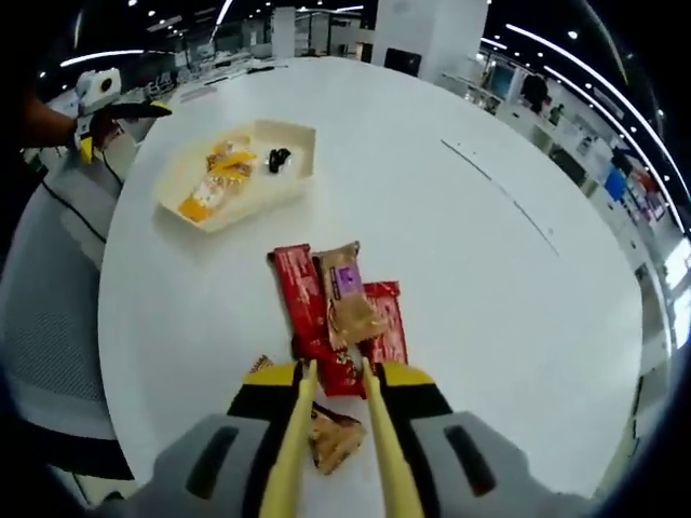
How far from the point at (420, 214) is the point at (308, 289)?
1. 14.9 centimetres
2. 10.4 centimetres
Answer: 1.
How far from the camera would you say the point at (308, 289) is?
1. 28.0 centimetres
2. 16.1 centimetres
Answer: 2.
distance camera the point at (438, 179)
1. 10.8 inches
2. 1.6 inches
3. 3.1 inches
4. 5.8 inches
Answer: 1.
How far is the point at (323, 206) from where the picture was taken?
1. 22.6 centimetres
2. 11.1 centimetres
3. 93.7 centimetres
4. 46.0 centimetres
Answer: 1.
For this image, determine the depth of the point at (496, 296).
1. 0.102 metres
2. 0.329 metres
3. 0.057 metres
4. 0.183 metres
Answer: 4.
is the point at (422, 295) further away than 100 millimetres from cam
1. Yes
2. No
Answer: 1.
